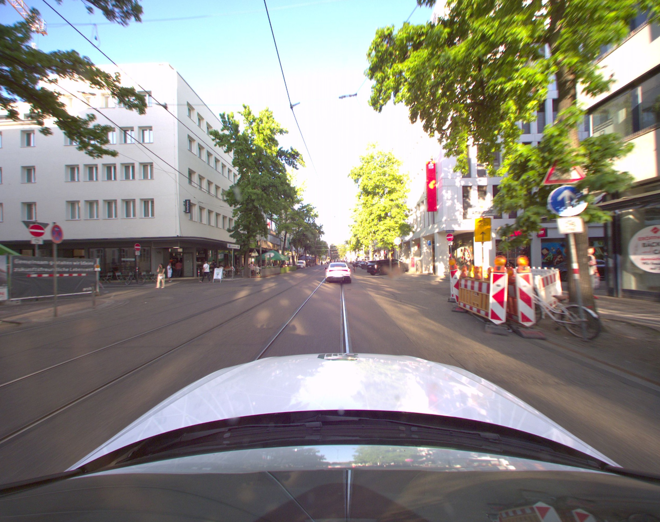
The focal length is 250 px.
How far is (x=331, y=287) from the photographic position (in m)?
14.7

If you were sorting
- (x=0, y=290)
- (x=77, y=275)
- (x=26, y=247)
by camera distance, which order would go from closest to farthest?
(x=0, y=290)
(x=77, y=275)
(x=26, y=247)

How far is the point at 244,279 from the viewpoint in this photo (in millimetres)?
23162

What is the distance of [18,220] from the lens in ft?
70.8

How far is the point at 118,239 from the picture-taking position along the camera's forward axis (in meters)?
20.1

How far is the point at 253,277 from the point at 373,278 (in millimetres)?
13132

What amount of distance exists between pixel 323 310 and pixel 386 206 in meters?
19.4

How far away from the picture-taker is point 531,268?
9259mm

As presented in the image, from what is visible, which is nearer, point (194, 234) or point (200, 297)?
point (200, 297)

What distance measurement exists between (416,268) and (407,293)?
15790 millimetres

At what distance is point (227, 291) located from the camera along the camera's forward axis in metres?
13.5

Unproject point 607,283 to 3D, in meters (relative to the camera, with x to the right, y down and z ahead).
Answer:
(9.60, 0.81, 8.70)

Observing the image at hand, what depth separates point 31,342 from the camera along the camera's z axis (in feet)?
17.0

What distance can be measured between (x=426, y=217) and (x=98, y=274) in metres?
25.3

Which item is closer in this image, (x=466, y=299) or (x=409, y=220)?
(x=466, y=299)

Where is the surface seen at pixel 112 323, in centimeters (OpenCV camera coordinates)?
(-603, 171, 671)

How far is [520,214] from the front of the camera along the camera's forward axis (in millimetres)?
4676

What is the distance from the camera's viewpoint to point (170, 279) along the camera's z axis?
73.2 ft

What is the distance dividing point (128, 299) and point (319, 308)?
32.2 ft

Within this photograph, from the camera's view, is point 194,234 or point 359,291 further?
point 194,234

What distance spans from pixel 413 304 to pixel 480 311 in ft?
9.09

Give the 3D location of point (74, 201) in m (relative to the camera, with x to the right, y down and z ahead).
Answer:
(-22.79, -5.02, 21.60)

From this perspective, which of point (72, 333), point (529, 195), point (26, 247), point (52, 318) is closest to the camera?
point (529, 195)
